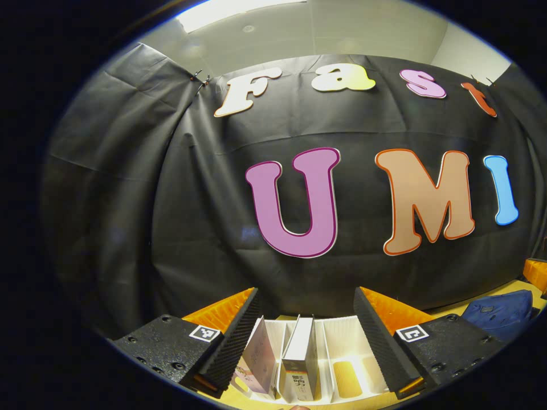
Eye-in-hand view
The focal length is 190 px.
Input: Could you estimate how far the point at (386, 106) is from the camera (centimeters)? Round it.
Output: Maybe 41 centimeters.
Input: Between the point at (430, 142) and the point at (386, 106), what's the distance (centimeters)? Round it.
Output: About 19 centimeters.
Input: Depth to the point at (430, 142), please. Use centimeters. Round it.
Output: 35 centimeters, roughly.
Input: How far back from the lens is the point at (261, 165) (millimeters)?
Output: The depth is 532 millimeters.
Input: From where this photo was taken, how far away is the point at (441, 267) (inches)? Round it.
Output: The camera is 13 inches from the point at (441, 267).
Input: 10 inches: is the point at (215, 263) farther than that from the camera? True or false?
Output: True
